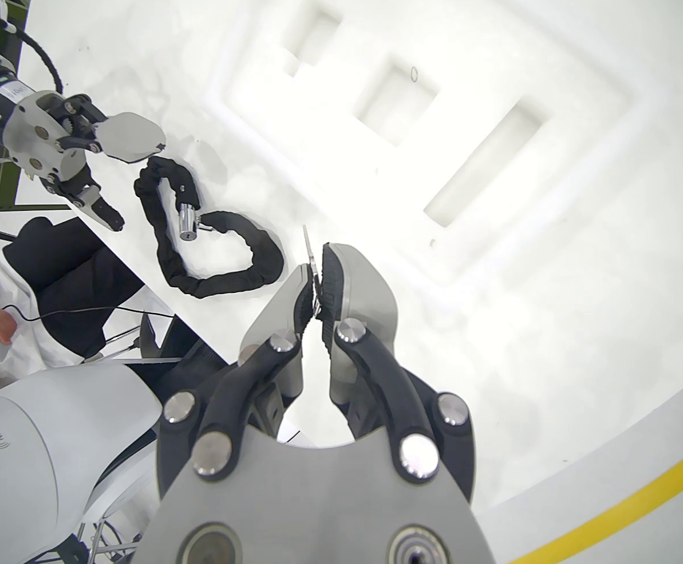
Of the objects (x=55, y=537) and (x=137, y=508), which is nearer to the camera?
(x=55, y=537)

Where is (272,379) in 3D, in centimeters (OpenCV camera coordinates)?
(-2.1, 2.8, 8.0)

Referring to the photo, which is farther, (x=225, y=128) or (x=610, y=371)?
(x=225, y=128)

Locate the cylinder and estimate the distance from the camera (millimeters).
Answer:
(187, 221), 300 millimeters

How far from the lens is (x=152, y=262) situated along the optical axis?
0.387 metres

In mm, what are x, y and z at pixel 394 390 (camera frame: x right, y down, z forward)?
(13, 28, 73)

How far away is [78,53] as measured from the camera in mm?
333

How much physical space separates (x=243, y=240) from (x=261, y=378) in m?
0.277

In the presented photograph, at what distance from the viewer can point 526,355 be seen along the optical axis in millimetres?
256

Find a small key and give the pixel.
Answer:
(308, 248)

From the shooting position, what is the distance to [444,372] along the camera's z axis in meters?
0.288

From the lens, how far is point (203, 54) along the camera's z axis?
0.275 metres

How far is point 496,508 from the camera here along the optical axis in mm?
311

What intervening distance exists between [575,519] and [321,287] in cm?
40.0

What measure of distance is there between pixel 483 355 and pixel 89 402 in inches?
21.25

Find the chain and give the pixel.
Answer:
(225, 283)

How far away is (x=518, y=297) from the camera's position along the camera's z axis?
244 millimetres

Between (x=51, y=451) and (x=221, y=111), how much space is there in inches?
17.84

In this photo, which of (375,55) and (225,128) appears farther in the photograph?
(225,128)

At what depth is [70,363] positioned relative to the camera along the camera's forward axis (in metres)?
0.699
